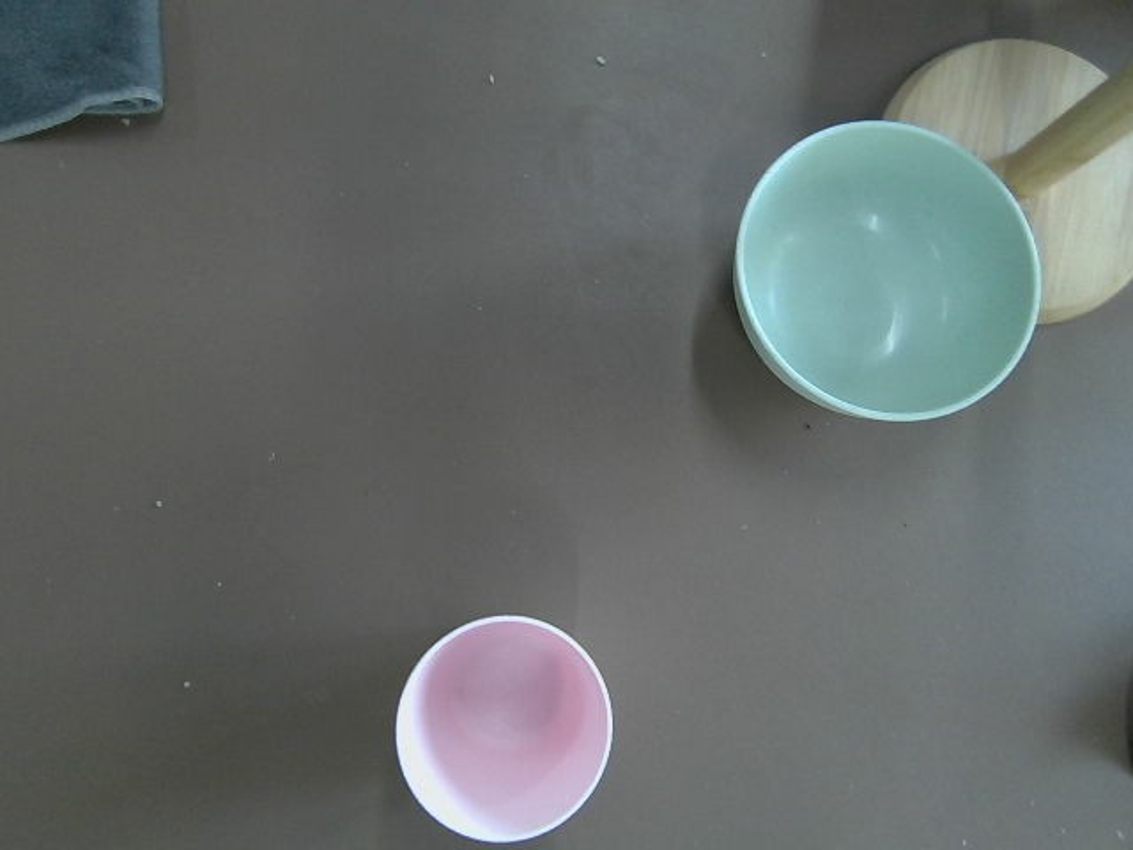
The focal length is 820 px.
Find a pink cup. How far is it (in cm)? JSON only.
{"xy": [507, 728], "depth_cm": 36.6}
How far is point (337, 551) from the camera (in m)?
0.376
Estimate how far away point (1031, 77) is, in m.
0.421
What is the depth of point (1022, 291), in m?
0.359
